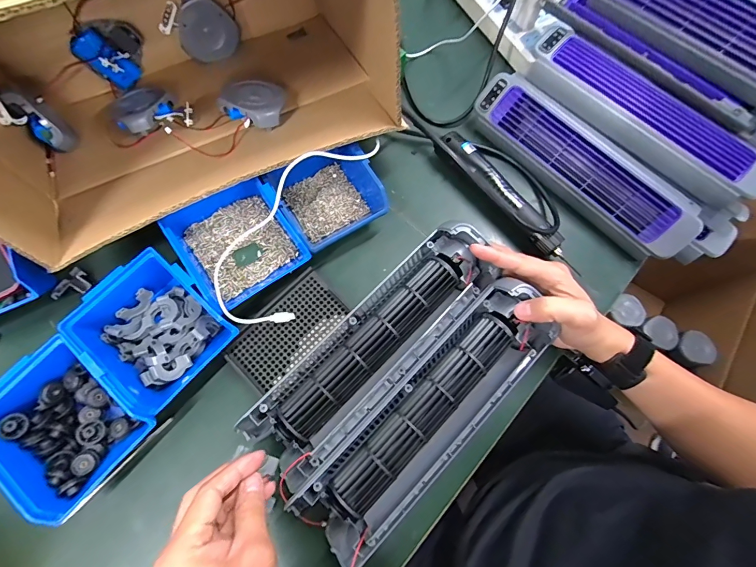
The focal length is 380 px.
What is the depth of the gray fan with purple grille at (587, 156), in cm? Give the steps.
Opposite edges: (480, 93), (689, 244)
Actual size ≈ 32.5 cm
Size in the image = √((689 − 480)² + (244 − 93)²) = 258 px
Depth = focal length × actual size ÷ size in the image = 380 × 32.5 ÷ 258 = 47.9 cm
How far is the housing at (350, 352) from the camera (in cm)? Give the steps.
Opposite edges: (249, 444), (477, 229)
Actual size ≈ 32.3 cm
Size in the image = √((477 − 249)² + (444 − 229)²) = 313 px
Depth = focal length × actual size ÷ size in the image = 380 × 32.3 ÷ 313 = 39.2 cm
